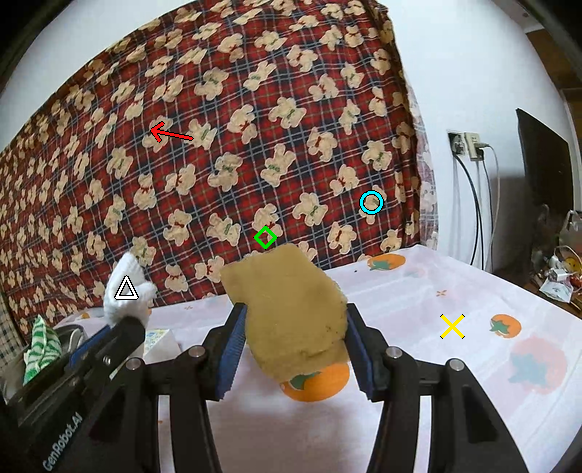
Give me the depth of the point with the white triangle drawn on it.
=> 10.6 centimetres
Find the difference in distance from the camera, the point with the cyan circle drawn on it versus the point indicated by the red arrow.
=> 13.7 centimetres
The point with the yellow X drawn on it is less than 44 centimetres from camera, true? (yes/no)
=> yes
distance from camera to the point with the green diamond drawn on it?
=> 46.7 centimetres
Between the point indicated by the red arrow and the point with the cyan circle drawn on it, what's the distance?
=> 51.8 centimetres
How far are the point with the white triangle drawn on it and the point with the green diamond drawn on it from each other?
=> 36.8 centimetres
